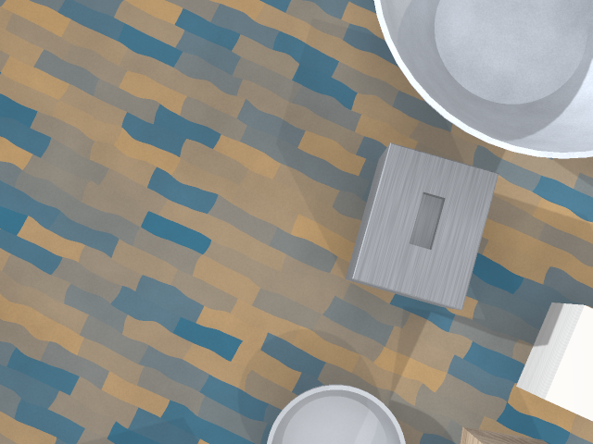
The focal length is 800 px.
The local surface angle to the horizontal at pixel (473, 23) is 0 deg.
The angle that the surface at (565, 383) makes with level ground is 0 deg.
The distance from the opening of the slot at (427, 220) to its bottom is 0.6 cm.
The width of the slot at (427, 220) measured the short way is 1.0 cm.
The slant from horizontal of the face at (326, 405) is 0 deg.
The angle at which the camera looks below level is 86 deg.
